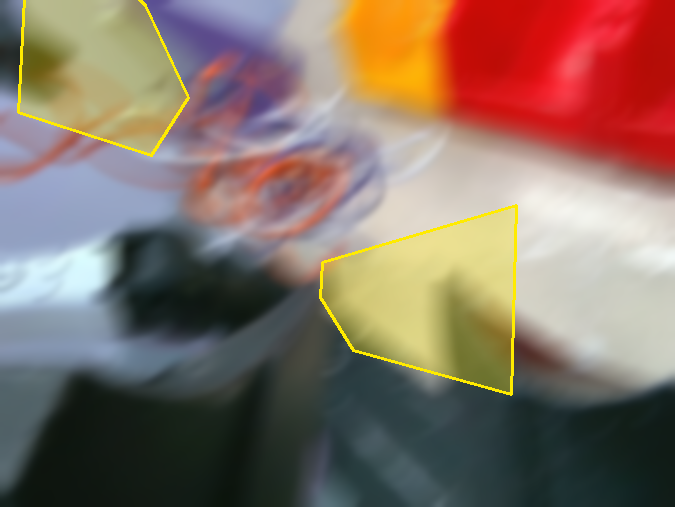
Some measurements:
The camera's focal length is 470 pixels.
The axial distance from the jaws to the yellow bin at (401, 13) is 0.344 metres.
